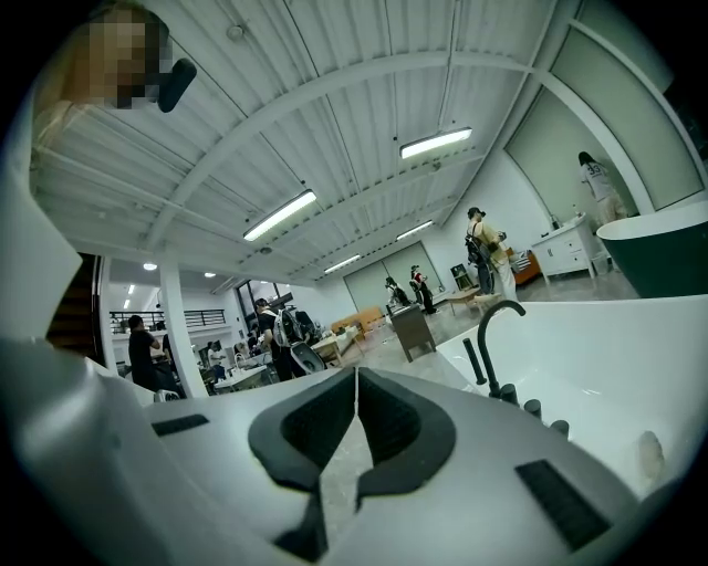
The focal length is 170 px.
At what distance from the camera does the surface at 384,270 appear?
508.4 cm
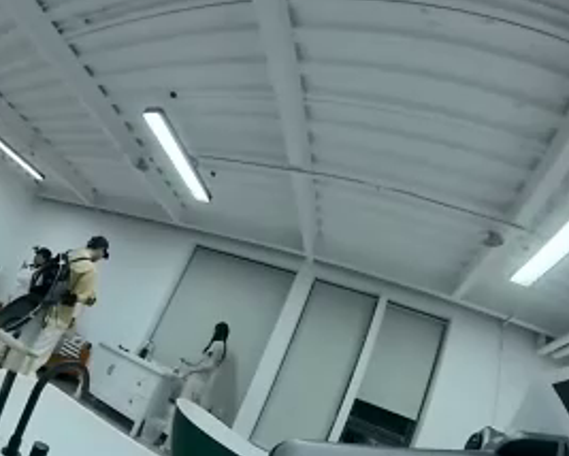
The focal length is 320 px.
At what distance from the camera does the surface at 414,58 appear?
183.9 cm
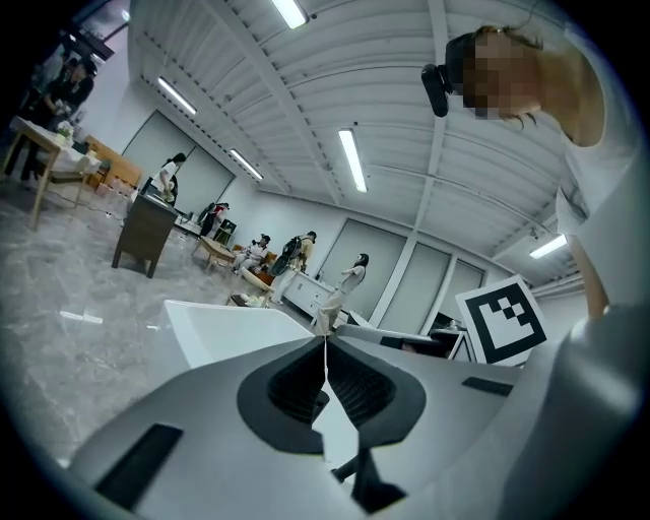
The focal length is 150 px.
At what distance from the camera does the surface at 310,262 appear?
379.7 cm
